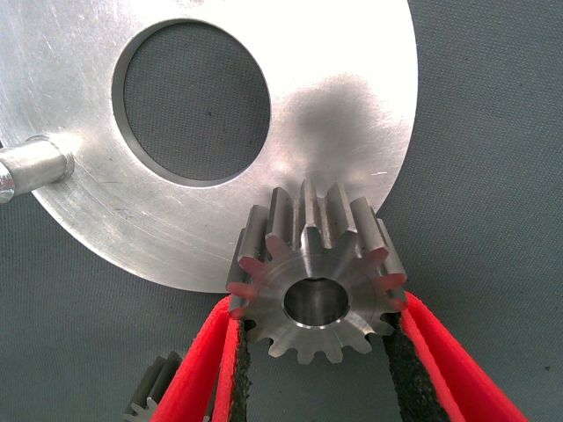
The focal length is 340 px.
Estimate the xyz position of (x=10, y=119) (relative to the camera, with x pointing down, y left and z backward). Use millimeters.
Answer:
(-32, 89, -109)

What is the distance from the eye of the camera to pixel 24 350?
0.161 meters

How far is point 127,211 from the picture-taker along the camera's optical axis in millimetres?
121

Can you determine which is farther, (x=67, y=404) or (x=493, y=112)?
(x=67, y=404)

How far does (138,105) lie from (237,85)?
3.4cm

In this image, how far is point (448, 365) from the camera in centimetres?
6.9

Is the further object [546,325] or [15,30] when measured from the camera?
[546,325]

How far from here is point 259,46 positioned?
9.6cm

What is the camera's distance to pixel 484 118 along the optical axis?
0.343ft

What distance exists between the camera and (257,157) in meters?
0.109

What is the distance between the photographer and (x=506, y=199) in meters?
0.114

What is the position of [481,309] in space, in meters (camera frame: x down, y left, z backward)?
(0.036, -0.078, -0.132)

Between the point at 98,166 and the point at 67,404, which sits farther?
the point at 67,404

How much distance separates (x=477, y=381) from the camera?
62mm

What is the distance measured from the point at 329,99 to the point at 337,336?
66mm

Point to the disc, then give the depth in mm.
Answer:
[352,106], 100 mm

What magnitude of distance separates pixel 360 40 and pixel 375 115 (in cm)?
2.1

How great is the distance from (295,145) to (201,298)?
7.4 centimetres
